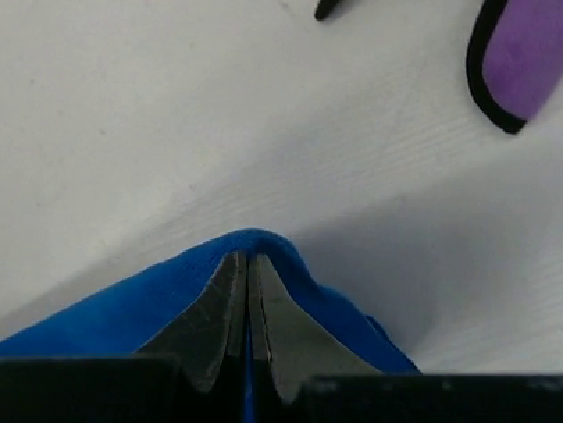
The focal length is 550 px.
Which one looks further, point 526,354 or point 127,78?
point 127,78

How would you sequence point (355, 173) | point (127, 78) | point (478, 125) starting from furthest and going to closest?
point (127, 78) > point (355, 173) > point (478, 125)

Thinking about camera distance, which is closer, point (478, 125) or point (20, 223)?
point (478, 125)

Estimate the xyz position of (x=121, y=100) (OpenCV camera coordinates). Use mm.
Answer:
(-110, -76, 370)

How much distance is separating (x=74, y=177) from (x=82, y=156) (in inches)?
0.67

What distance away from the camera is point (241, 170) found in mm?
346

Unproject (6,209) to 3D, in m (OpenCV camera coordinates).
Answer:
(-0.215, -0.002, 0.414)

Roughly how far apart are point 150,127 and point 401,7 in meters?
0.175

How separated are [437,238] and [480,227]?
0.077ft

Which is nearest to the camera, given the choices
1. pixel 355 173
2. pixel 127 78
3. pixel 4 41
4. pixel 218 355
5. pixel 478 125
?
pixel 218 355

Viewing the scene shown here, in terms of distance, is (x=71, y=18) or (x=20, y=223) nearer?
(x=71, y=18)

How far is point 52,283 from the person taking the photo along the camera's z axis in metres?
0.406

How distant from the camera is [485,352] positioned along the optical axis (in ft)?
1.014

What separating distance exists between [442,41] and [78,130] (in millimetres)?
251

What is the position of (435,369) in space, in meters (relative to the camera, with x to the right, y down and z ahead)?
(0.088, 0.090, 0.319)

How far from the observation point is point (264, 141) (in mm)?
339

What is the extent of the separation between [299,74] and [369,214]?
0.306 feet

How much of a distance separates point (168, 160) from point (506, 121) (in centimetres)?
20.7

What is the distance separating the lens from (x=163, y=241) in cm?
37.0

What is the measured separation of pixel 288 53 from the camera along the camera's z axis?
1.077ft

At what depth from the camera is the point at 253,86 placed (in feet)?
1.108

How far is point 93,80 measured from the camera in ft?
1.232

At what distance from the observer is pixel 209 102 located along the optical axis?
1.143 feet
